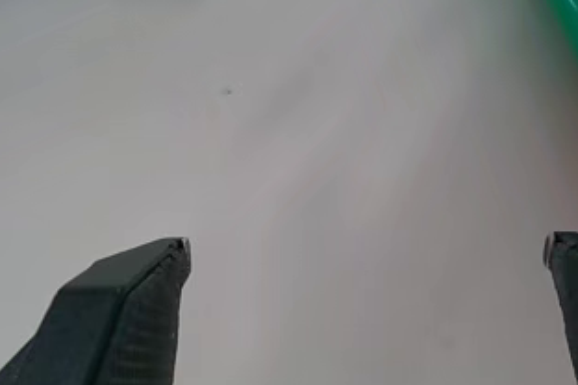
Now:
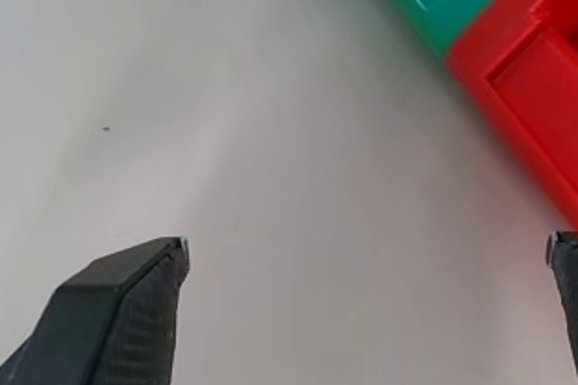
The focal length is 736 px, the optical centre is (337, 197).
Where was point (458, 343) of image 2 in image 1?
[549, 376]
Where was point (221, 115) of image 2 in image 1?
[344, 93]
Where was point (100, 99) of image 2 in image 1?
[229, 60]
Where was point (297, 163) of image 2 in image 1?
[413, 155]
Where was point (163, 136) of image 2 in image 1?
[283, 106]
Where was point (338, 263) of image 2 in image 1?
[435, 267]
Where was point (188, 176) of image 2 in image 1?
[299, 152]
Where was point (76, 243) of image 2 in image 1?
[180, 202]
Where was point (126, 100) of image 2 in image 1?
[254, 65]
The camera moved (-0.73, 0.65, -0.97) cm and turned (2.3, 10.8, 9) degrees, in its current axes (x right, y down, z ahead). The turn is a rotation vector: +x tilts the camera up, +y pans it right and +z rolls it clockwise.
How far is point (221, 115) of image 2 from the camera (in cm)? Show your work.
Same point in image 1: (344, 93)
Lens distortion: small
With the camera's turn undone = (344, 93) rotated by (-2.3, -10.8, -9) degrees = (190, 133)
Shift in x = 190 − 221 = -31 px
Pixels from centre = 190 − 337 = -147 px
Depth = (focal length × move right − pixels from centre × move ahead) ÷ shift = (736 × (-0.73) − (-147) × (-0.97)) ÷ (-31) = (-537.28 − 142.59) ÷ (-31) = -679.87 ÷ (-31) = 21.9 cm
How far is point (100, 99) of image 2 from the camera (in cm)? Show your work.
Same point in image 1: (229, 60)
Lens distortion: small
With the camera's turn undone = (229, 60) rotated by (-2.3, -10.8, -9) degrees = (64, 115)
Shift in x = 64 − 100 = -36 px
Pixels from centre = 64 − 337 = -273 px
Depth = (focal length × move right − pixels from centre × move ahead) ÷ shift = (736 × (-0.73) − (-273) × (-0.97)) ÷ (-36) = (-537.28 − 264.81) ÷ (-36) = -802.09 ÷ (-36) = 22.3 cm
